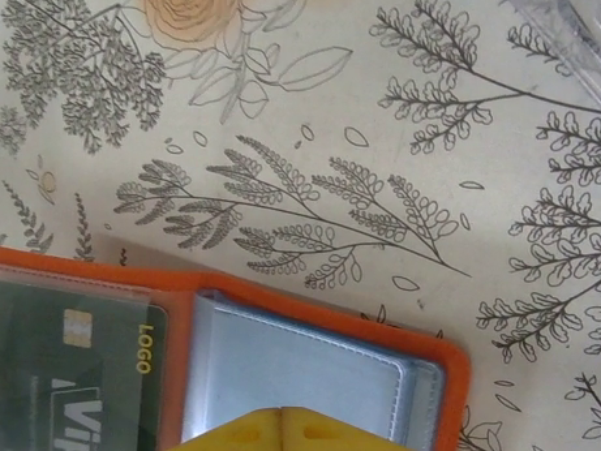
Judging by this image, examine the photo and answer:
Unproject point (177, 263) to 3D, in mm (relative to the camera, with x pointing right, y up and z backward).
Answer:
(-38, -12, -156)

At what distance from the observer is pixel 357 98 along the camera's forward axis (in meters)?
0.123

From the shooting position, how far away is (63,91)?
0.173m

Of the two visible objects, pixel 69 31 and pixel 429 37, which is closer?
pixel 429 37

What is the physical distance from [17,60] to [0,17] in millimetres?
19

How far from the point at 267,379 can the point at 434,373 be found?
0.137 feet

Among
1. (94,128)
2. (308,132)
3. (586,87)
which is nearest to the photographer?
(586,87)

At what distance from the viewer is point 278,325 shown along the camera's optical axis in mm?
127

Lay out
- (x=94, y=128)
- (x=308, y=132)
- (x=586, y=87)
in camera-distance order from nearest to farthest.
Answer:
1. (x=586, y=87)
2. (x=308, y=132)
3. (x=94, y=128)

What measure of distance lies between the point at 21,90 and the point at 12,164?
28mm

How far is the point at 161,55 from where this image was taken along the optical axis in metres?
0.151

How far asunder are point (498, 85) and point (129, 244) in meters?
0.118

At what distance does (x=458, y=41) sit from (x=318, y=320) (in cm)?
7.2

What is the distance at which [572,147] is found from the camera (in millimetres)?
104

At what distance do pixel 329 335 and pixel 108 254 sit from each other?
0.089 m

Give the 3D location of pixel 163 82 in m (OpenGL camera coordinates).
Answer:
(-0.041, 0.043, -0.151)

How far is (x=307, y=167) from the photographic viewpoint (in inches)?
5.19

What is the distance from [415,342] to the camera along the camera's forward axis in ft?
0.390

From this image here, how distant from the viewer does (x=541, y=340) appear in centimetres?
11.0

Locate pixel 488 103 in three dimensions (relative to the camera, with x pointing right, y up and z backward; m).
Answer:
(0.040, 0.026, -0.110)

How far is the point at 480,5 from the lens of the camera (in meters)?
0.109

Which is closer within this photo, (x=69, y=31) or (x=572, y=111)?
(x=572, y=111)

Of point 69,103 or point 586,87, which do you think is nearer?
point 586,87
